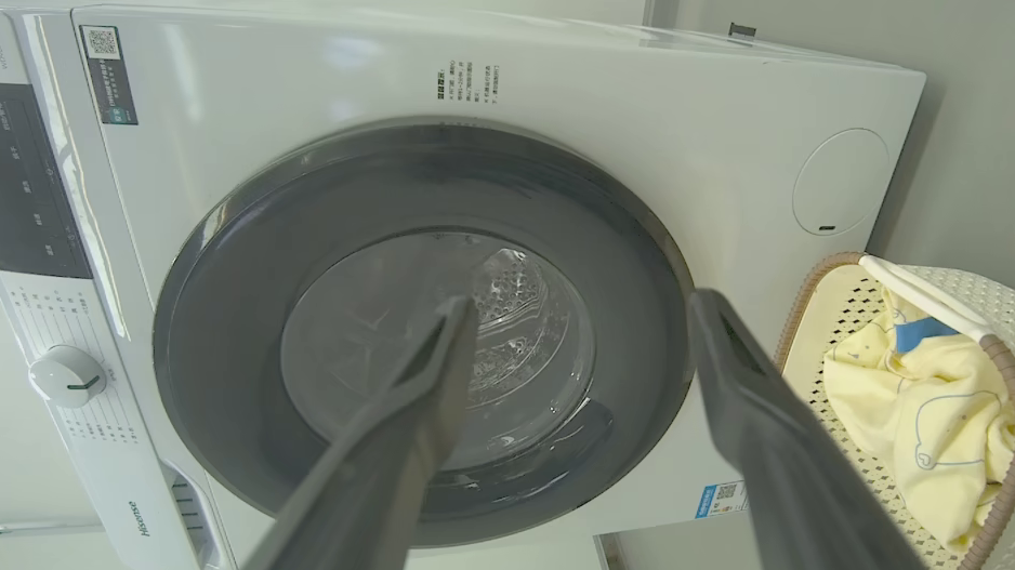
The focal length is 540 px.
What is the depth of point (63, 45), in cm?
33.8
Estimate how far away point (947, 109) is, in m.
0.49
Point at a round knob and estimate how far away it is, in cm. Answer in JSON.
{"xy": [66, 379], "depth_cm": 43.9}
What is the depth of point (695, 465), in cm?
64.0
